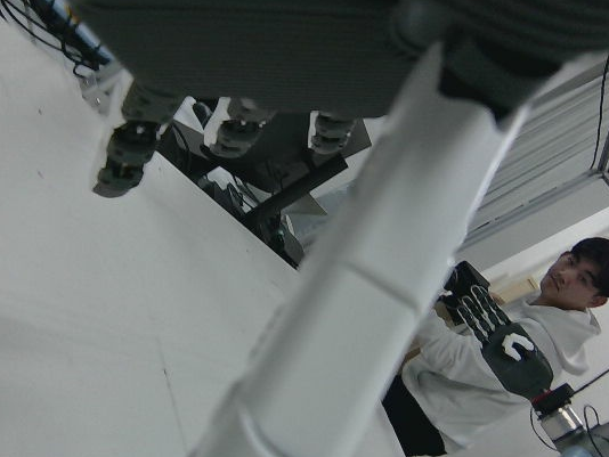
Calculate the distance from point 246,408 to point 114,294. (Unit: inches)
Close to 20.2in.
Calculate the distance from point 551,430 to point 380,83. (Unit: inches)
Close to 40.8in.
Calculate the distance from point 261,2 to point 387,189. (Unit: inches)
Close to 1.4in.
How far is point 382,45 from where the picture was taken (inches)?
Estimated at 3.4in.
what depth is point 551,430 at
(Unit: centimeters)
Roughly 95.6cm from the viewpoint.
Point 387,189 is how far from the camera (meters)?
Estimated at 0.074m.
